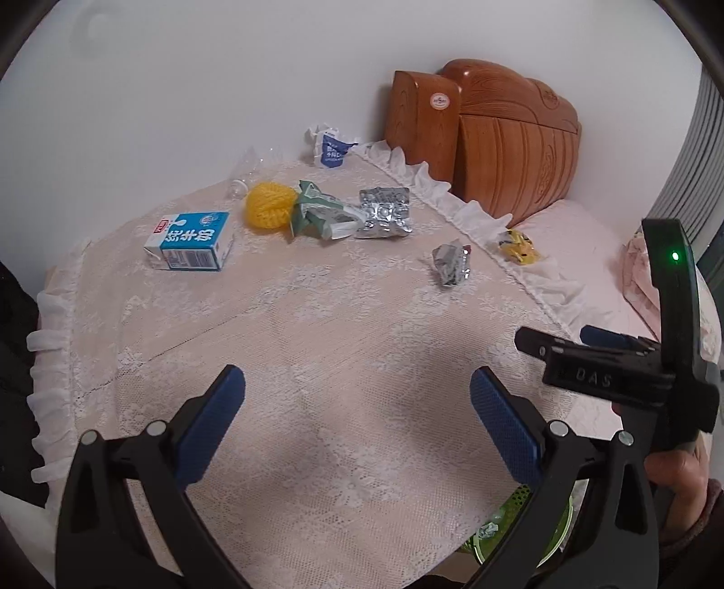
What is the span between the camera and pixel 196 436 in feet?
0.226

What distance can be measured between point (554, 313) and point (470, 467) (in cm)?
22.7

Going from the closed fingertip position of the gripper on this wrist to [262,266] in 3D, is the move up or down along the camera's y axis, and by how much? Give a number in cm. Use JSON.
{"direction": "up", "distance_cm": 6.9}

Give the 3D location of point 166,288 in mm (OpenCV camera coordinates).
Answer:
(-229, -9, 279)

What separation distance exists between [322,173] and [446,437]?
44.7cm

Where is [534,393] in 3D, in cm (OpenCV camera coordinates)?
(17.9, 9.9, 22.8)

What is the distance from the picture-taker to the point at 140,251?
31.1 centimetres

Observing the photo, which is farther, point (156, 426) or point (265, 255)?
point (265, 255)

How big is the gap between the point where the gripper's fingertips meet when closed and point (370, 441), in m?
0.110

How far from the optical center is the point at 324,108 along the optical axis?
1.451ft

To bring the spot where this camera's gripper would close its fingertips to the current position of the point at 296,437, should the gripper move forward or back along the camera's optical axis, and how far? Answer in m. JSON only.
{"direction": "forward", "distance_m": 0.070}

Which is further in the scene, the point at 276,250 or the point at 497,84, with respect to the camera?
the point at 497,84

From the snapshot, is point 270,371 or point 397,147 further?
point 397,147

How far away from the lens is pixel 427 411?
221 millimetres

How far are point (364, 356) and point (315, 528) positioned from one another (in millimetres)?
158

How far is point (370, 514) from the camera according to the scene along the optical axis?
6.43 inches

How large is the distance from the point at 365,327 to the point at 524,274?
234 mm

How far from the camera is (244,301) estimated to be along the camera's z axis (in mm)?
281

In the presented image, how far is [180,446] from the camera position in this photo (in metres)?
0.060

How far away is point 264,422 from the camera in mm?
205

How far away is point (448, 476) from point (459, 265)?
0.215 m

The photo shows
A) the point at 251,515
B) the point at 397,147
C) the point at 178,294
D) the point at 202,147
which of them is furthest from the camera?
the point at 397,147

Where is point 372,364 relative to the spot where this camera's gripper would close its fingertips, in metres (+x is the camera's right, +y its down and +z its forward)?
(0.014, 0.027, 0.118)

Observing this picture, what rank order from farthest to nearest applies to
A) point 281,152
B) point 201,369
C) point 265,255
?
point 281,152 → point 265,255 → point 201,369

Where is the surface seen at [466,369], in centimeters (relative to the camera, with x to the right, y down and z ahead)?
(10.5, 7.1, 24.8)

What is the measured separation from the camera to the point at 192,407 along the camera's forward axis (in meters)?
0.076

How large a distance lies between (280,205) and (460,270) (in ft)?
0.748
